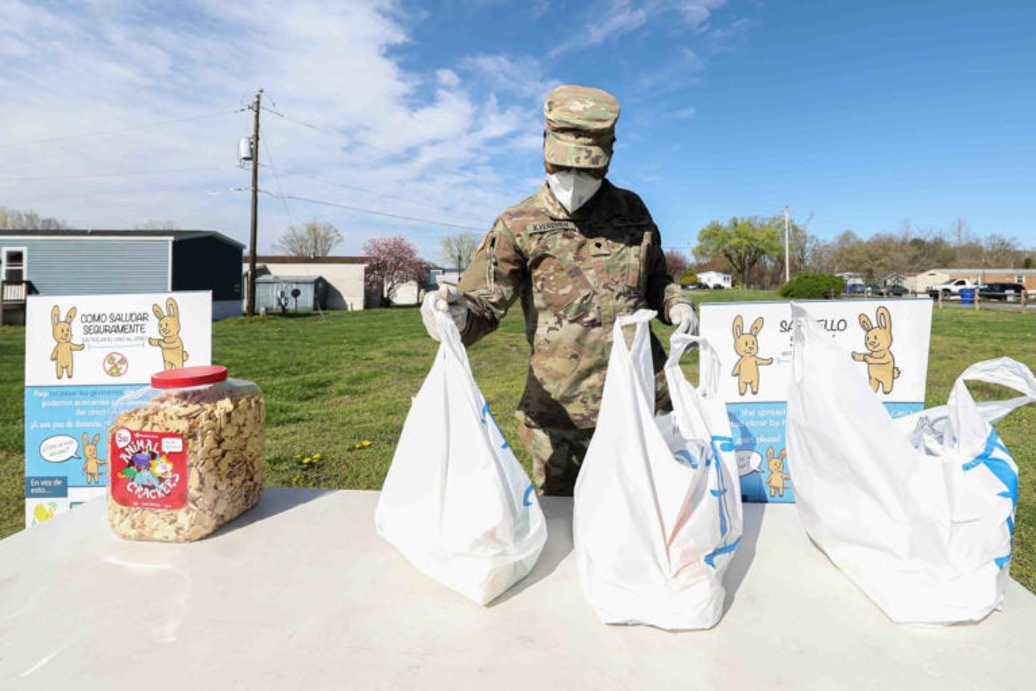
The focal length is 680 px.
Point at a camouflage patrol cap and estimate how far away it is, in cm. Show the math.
Pixel: (579, 127)
Edges: (575, 166), (584, 87)
Apparent size = sqrt((584 - 575)^2 + (166 - 87)^2) = 80 px
Physical size ≈ 16.3 cm
Depth = focal length * physical size / apparent size = 680 * 16.3 / 80 = 138.6 cm
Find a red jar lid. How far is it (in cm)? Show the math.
Pixel: (189, 377)
Edges: (151, 381), (225, 371)
Apparent size = sqrt((225 - 151)^2 + (381 - 371)^2) = 75 px
Physical size ≈ 13.3 cm
Depth = focal length * physical size / apparent size = 680 * 13.3 / 75 = 120.6 cm
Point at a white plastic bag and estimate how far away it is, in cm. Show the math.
Pixel: (658, 491)
Edges: (653, 313), (658, 626)
Apparent size = sqrt((658 - 653)^2 + (626 - 313)^2) = 313 px
Physical size ≈ 46.6 cm
Depth = focal length * physical size / apparent size = 680 * 46.6 / 313 = 101.2 cm
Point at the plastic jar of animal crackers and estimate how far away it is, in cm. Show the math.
Pixel: (185, 455)
Edges: (132, 539), (232, 379)
Apparent size = sqrt((232 - 132)^2 + (539 - 379)^2) = 189 px
Physical size ≈ 33.0 cm
Depth = focal length * physical size / apparent size = 680 * 33.0 / 189 = 118.7 cm
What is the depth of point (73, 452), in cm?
190.8
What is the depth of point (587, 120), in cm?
136.5
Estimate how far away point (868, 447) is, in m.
1.020
